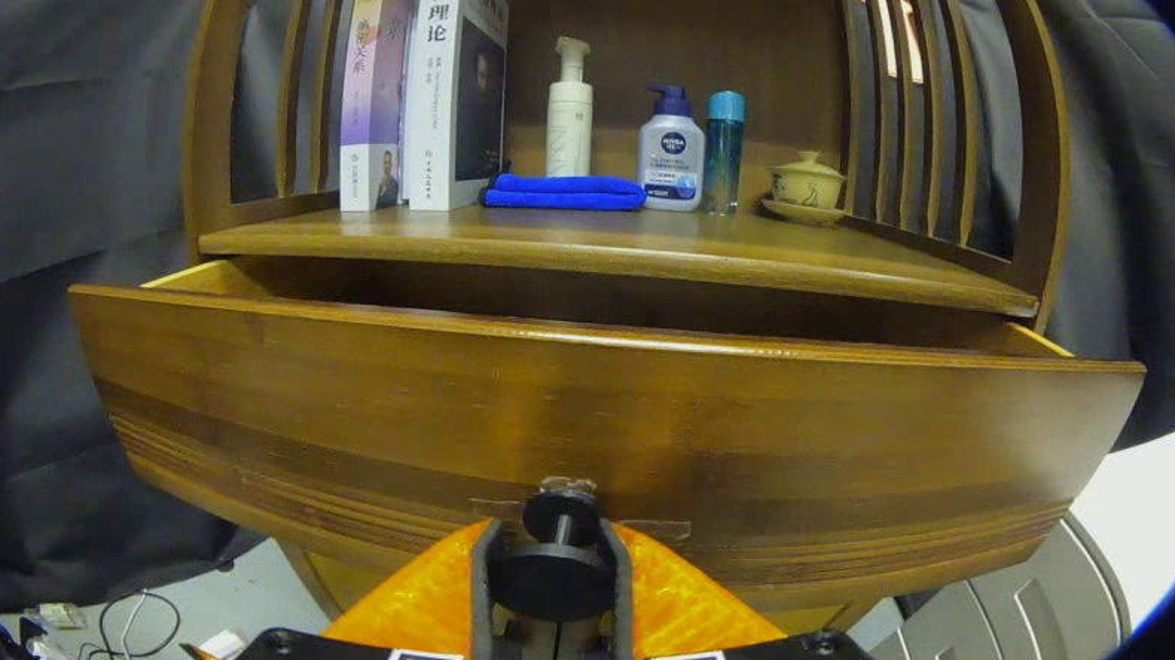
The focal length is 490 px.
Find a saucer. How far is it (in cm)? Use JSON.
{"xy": [803, 213], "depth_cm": 41.3}
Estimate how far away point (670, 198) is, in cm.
42.2
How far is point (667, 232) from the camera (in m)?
0.288
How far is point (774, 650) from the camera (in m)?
0.062
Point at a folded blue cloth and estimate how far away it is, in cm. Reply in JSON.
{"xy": [562, 186], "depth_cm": 38.6}
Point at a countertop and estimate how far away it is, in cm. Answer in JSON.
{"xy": [640, 244], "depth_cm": 24.2}
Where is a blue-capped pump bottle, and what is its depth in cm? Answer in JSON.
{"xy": [671, 152], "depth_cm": 40.5}
